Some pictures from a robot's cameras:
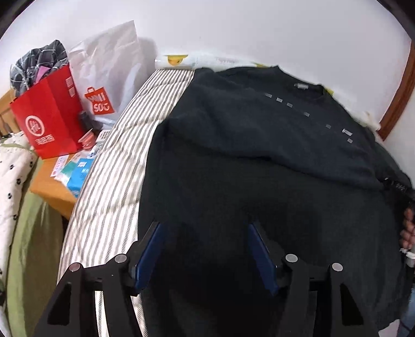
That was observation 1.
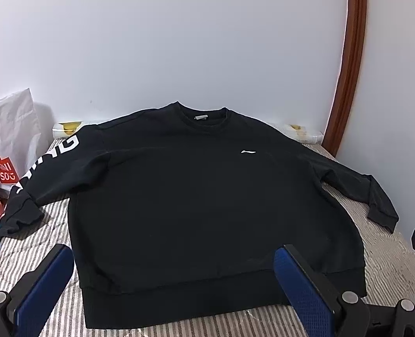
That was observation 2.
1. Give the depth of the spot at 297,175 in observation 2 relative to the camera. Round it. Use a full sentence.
Seen from the camera, the spot at 297,175 in observation 2 lies at a depth of 52 centimeters.
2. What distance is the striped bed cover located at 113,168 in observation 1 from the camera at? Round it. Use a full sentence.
In camera coordinates, the striped bed cover located at 113,168 in observation 1 has a depth of 19 centimeters.
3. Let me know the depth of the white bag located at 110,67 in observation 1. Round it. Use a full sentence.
In camera coordinates, the white bag located at 110,67 in observation 1 has a depth of 32 centimeters.
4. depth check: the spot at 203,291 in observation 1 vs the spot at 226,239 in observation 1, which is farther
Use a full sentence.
Given the spot at 203,291 in observation 1 and the spot at 226,239 in observation 1, the farther one from the lens is the spot at 226,239 in observation 1.
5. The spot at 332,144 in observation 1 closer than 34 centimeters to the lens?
Yes.
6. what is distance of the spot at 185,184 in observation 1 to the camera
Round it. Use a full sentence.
The z-distance from the camera to the spot at 185,184 in observation 1 is 18 centimeters.
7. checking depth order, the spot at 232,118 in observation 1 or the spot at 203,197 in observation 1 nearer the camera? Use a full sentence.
Measured from the camera, the closer of the spot at 232,118 in observation 1 and the spot at 203,197 in observation 1 is the spot at 203,197 in observation 1.
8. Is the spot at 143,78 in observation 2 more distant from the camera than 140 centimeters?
No.
